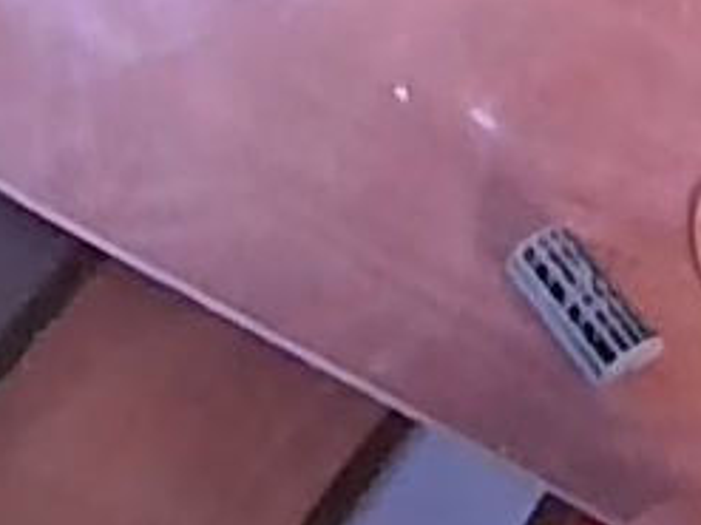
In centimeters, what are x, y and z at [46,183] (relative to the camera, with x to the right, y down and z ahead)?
(-16.0, -4.2, 87.3)

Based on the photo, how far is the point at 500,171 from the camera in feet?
2.89

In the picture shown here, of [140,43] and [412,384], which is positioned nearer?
[412,384]

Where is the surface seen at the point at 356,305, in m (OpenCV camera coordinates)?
(0.003, 0.022, 0.845)

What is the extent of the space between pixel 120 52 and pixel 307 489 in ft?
0.87

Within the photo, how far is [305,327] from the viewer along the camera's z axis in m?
0.84

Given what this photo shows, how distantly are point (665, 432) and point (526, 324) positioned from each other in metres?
0.09

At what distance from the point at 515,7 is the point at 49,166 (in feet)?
0.91

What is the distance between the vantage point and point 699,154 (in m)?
0.88

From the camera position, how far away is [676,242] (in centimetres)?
85.6

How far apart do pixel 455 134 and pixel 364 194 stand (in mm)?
63

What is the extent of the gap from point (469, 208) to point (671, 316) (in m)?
0.12

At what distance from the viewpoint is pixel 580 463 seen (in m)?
0.81

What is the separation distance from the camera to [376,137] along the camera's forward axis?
890mm

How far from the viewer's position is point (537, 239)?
32.85 inches

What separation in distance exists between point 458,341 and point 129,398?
0.745 feet

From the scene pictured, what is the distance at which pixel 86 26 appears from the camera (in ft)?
3.02

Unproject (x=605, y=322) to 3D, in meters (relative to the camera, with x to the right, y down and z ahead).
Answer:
(0.130, 0.030, 0.811)

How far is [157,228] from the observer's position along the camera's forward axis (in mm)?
864

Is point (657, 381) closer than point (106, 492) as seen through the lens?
Yes
